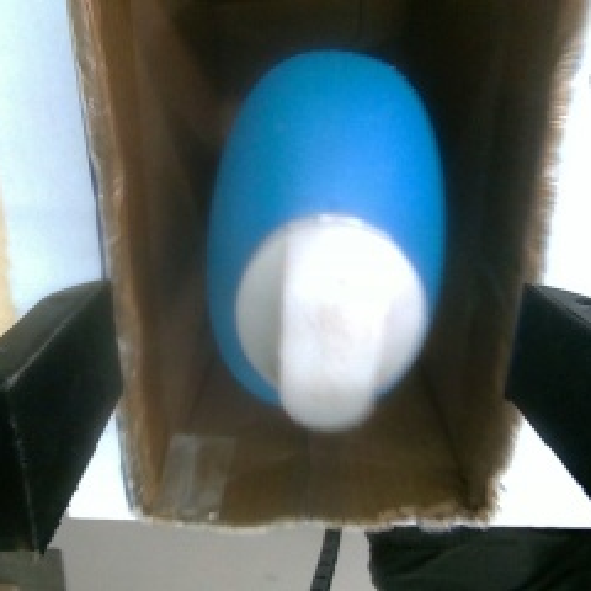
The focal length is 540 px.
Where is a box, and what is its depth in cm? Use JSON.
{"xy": [498, 119], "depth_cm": 13.4}
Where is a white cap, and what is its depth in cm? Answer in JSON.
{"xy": [331, 301], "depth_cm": 11.0}
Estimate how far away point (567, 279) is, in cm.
27.9
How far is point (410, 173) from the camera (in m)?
0.12
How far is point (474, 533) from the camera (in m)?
0.47
